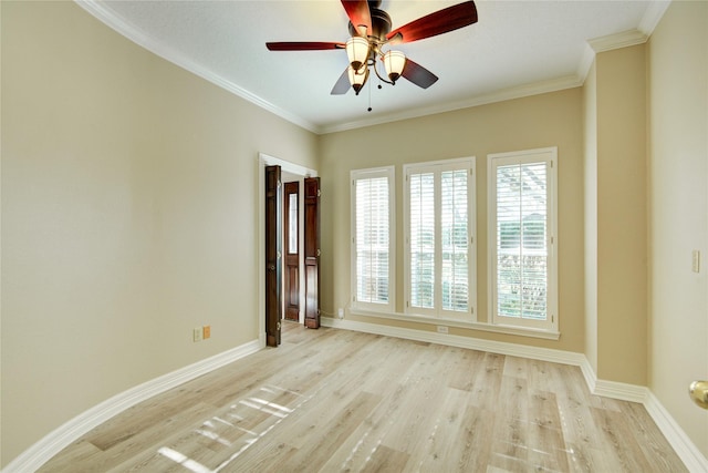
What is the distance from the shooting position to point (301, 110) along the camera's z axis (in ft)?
13.3

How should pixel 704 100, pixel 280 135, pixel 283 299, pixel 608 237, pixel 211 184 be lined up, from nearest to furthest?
pixel 704 100 → pixel 608 237 → pixel 211 184 → pixel 280 135 → pixel 283 299

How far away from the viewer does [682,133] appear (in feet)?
6.34

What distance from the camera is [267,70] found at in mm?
3045

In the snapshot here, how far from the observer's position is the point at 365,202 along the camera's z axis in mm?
4379

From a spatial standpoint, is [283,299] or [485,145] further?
[283,299]

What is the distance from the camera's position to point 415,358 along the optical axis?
3412 millimetres

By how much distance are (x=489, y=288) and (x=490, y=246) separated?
0.48m

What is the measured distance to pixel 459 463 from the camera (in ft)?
5.96

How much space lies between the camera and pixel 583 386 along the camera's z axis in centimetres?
275

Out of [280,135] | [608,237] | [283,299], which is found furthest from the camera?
[283,299]

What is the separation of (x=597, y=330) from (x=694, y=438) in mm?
926

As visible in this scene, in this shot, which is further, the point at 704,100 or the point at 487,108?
the point at 487,108

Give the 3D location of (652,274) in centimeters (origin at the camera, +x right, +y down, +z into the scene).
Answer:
(224, 28, 237)

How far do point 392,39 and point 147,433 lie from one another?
121 inches

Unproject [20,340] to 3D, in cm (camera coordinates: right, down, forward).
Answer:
(-188, 59, 179)

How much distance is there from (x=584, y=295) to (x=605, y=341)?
2.21 feet

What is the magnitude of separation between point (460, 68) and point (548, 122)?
1.15m

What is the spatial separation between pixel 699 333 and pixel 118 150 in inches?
154

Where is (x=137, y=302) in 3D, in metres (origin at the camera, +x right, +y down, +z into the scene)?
(-1.70, 0.52, 2.49)

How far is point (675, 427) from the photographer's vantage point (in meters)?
1.97

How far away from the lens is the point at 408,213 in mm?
4059

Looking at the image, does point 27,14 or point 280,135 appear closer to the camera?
point 27,14
